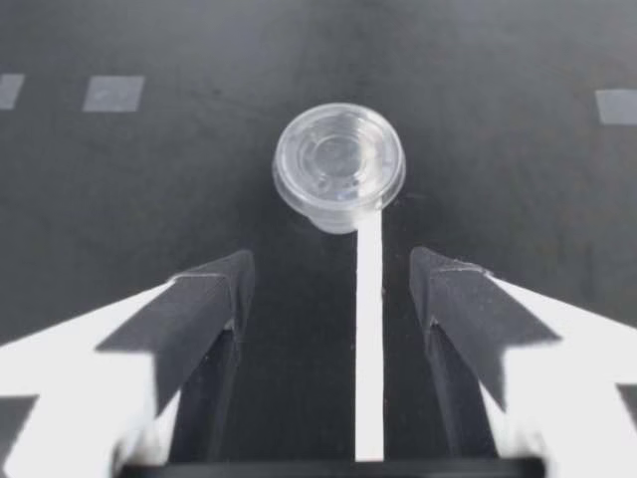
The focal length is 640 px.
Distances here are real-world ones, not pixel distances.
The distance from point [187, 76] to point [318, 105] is 5.9 cm.
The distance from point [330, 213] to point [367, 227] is 3.5 cm.
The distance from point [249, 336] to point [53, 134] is 12.2 cm.
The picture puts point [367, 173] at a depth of 21.1 cm.
